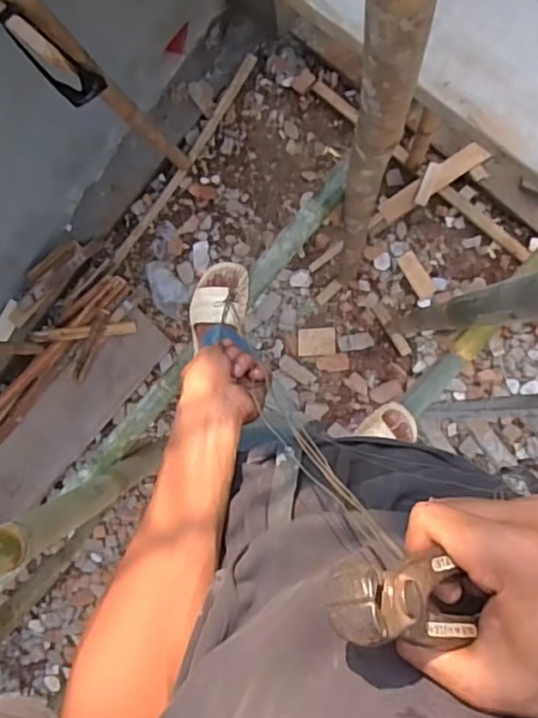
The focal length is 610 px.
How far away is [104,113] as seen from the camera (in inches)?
101.66

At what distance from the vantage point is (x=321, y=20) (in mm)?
1181

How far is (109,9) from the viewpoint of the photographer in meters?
2.159

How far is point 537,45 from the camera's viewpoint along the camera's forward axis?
3.768 ft

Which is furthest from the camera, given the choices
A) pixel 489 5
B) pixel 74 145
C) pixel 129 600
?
pixel 74 145

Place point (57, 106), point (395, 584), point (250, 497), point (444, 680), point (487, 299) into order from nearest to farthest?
point (395, 584) → point (444, 680) → point (250, 497) → point (487, 299) → point (57, 106)

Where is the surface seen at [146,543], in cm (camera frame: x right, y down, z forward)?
(-8.6, 12.8, 42.1)

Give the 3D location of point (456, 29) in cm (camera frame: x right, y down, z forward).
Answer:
(34.8, -61.4, 114.9)

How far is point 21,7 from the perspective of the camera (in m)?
1.401

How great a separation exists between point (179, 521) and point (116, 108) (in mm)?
1986

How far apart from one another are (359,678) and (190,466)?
24.2 cm

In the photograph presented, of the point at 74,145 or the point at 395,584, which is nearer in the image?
the point at 395,584

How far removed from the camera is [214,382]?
52.1cm

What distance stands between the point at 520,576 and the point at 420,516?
0.144ft

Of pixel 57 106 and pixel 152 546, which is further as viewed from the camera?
pixel 57 106

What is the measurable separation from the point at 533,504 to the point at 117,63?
2499 millimetres

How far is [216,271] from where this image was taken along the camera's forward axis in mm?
1313

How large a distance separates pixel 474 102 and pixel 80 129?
6.193 ft

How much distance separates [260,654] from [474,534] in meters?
0.106

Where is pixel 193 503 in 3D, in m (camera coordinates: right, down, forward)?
(-0.056, 0.105, 0.445)

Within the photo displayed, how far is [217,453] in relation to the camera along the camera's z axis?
480 mm

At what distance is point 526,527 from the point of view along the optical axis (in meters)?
0.259

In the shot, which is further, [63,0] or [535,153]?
[63,0]
